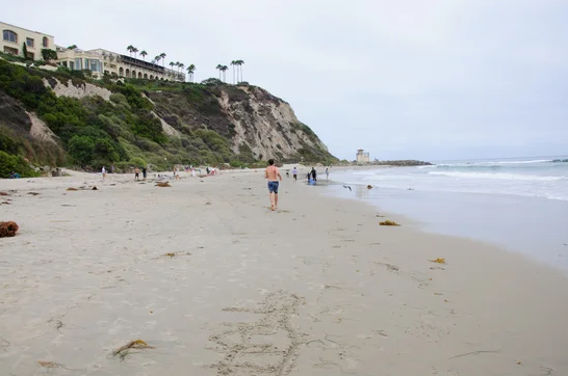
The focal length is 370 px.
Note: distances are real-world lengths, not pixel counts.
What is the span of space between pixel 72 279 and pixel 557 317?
16.9 feet

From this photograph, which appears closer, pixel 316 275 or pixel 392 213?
pixel 316 275

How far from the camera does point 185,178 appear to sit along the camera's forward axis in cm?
2876

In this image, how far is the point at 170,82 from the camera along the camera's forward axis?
252ft

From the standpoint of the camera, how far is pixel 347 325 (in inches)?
131

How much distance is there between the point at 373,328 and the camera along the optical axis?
10.8ft

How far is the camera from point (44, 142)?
27.5 metres

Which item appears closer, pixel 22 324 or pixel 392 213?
pixel 22 324

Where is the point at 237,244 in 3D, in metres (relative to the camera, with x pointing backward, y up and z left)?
(-6.53, -0.99, 0.81)

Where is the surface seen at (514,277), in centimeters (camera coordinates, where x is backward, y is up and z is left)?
(-492, -117, -299)

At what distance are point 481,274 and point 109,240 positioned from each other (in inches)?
232

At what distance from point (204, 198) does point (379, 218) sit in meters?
7.20

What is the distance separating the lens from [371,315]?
11.8ft

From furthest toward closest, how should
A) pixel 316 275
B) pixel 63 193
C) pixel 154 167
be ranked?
pixel 154 167
pixel 63 193
pixel 316 275

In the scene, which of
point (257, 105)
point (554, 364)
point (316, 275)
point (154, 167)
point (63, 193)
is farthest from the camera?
point (257, 105)

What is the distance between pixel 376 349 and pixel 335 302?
98 centimetres

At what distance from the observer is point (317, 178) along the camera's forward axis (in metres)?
36.3

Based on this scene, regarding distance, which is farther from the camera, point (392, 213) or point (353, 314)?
point (392, 213)

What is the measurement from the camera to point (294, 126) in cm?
7861

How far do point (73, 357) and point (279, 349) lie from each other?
147 centimetres

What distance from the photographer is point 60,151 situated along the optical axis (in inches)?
1100

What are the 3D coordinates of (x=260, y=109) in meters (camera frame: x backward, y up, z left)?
(-72.06, 15.13, 4.54)

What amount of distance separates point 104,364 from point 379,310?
8.07 ft
